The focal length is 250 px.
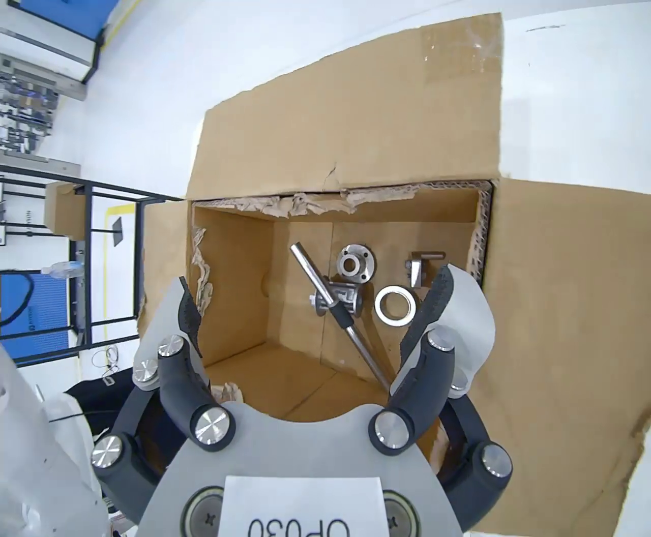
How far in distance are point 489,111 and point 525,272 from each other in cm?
9.4

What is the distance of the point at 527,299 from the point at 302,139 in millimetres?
194

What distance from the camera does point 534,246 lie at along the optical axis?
0.123 meters

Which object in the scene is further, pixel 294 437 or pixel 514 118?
pixel 514 118

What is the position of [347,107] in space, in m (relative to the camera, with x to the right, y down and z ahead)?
(0.024, -0.116, 0.183)

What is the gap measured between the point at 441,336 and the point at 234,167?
9.72 inches

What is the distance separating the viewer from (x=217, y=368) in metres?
0.330

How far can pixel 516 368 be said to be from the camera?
0.129 metres

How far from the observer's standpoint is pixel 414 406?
63 mm

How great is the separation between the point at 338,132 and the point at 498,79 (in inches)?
4.18

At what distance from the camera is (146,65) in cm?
217.8

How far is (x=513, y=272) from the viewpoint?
0.128 metres

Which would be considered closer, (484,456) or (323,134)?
(484,456)

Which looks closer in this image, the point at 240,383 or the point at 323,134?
the point at 323,134

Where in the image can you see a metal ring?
(396, 305)

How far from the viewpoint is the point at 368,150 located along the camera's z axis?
17.0cm

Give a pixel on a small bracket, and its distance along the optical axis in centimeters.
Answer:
(418,265), 27.9 centimeters

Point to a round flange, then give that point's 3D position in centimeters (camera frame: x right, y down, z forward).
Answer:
(356, 263), at (5.3, 0.6, 32.6)

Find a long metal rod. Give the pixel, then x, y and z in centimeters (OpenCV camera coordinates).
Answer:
(344,316), at (3.3, 7.1, 29.8)

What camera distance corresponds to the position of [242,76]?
145.5cm

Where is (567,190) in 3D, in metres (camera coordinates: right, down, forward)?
(0.128, -0.034, 0.113)
